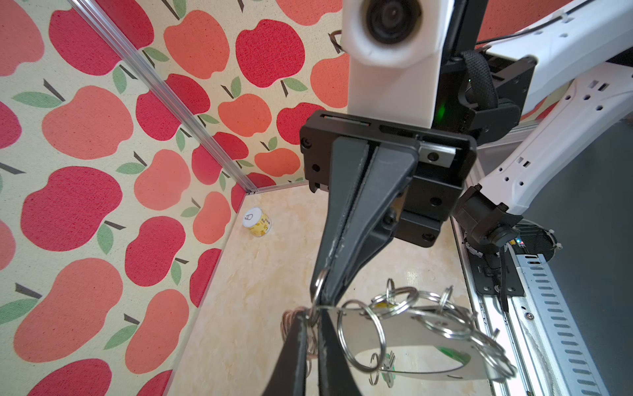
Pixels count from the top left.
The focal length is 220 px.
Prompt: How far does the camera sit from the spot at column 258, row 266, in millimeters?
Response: 683

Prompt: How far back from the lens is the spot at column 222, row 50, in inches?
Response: 22.7

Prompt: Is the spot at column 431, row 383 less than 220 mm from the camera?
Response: No.

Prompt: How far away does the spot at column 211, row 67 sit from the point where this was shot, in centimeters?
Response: 61.6

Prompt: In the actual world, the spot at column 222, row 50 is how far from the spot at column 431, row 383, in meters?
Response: 0.808

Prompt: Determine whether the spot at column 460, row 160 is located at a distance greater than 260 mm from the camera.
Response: No.

